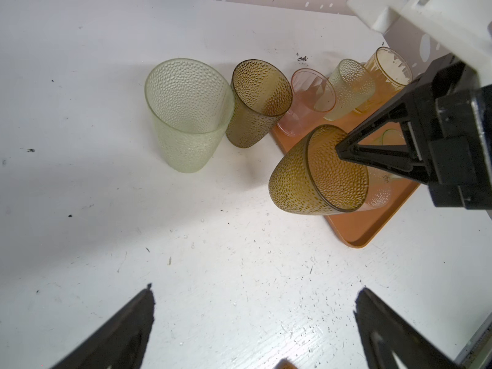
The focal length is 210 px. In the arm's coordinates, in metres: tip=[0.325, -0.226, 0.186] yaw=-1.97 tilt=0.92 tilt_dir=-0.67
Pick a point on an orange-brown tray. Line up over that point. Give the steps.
Orange-brown tray: at (357, 227)
Spot straight below the gripper: (203, 285)
Error right in the image ≈ 0.240 m
Error up in the image ≈ 0.076 m
Image right, in the arm's axes = (cos(yaw), sin(yaw)) = (cos(-1.97), sin(-1.97)) = (-0.389, -0.921)
Image up, in the arm's axes = (-sin(yaw), cos(yaw)) = (0.921, -0.389)
Move = error right × image right + error up × image up = 0.240 × (-0.389, -0.921) + 0.076 × (0.921, -0.389) = (-0.023, -0.251) m
Target = tip + move = (0.325, -0.226) + (-0.023, -0.251) = (0.302, -0.477) m
Length of the move = √((-0.023)² + (-0.251)²) = 0.252 m
Already lined up (within 0.02 m)? 0.252 ≥ 0.02, so no
